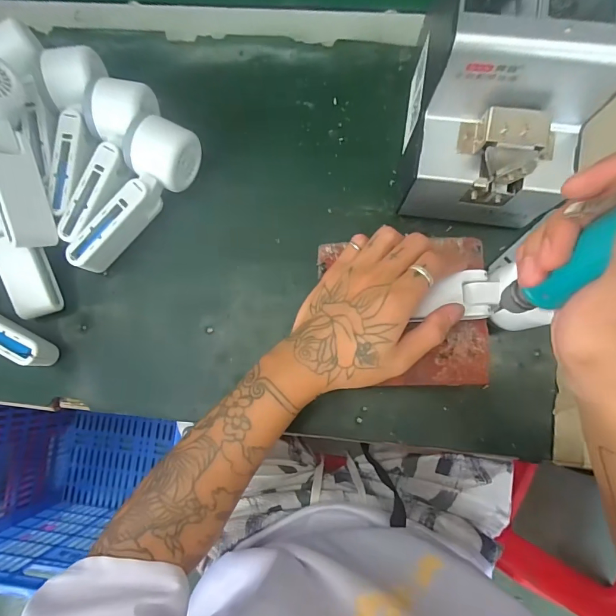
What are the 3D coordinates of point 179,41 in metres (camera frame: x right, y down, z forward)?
(-0.137, -0.278, 0.434)

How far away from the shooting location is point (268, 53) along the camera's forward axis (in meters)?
0.430

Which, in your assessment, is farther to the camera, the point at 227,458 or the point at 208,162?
the point at 208,162

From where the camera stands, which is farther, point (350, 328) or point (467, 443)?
point (467, 443)

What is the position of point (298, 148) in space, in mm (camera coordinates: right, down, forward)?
(-11, -163, 423)

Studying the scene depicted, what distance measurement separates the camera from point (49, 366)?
1.256 ft

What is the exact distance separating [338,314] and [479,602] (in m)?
0.268

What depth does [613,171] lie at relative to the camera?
19.0cm

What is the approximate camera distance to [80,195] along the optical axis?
374 millimetres

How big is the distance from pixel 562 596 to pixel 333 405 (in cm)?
77.2

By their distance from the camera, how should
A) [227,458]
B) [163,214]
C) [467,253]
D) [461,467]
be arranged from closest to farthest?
[227,458] < [467,253] < [163,214] < [461,467]

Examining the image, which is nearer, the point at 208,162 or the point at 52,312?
the point at 52,312

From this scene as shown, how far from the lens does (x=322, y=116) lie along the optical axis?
427 millimetres

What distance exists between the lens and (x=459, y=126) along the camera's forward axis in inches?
13.16

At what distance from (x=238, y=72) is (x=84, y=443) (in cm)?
105.0

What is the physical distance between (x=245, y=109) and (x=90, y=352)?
0.298m

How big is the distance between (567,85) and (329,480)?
48.3 cm

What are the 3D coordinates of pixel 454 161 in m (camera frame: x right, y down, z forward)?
(0.117, -0.116, 0.332)

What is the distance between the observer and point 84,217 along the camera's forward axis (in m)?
0.368

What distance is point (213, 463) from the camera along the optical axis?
0.953ft

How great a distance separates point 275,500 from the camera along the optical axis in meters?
0.482

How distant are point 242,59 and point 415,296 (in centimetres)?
32.1

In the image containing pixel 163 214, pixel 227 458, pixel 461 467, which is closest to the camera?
pixel 227 458
